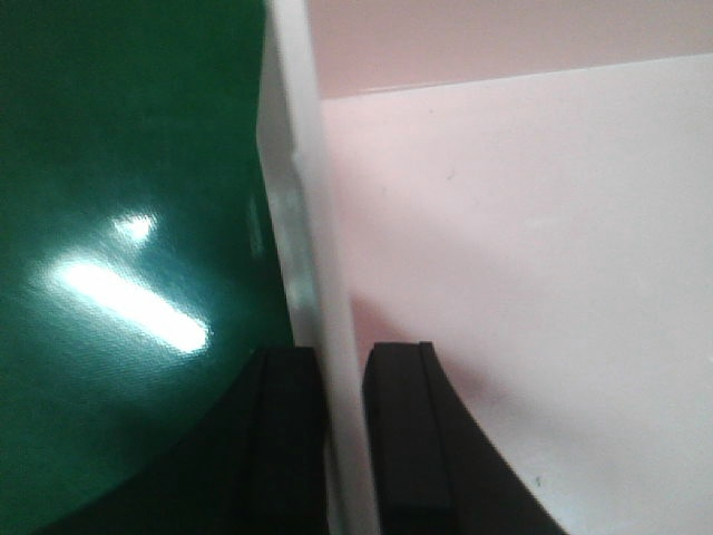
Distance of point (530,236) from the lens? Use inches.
8.0 in.
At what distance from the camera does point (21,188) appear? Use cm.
Looks like 20.5 cm.
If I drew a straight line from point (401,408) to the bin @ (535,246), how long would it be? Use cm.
Just about 13.5 cm.
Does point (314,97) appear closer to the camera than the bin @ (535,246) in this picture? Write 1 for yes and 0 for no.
1
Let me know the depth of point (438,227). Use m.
I'd say 0.199 m.
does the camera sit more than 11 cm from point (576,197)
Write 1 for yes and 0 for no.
1
